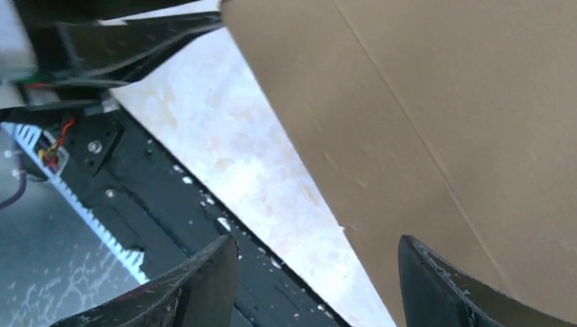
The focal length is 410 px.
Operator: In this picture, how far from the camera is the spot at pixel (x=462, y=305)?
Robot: roughly 3.1 inches
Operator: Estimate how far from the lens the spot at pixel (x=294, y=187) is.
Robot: roughly 14.8 inches
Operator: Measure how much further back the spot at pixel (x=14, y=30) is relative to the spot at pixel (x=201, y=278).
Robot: roughly 1.0 inches
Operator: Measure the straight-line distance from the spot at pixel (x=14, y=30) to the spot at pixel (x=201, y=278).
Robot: roughly 3.6 inches
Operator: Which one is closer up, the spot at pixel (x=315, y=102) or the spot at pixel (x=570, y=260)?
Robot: the spot at pixel (x=570, y=260)
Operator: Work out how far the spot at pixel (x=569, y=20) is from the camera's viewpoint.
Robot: roughly 8.0 inches
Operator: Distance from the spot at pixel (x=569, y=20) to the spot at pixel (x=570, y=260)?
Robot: roughly 4.9 inches
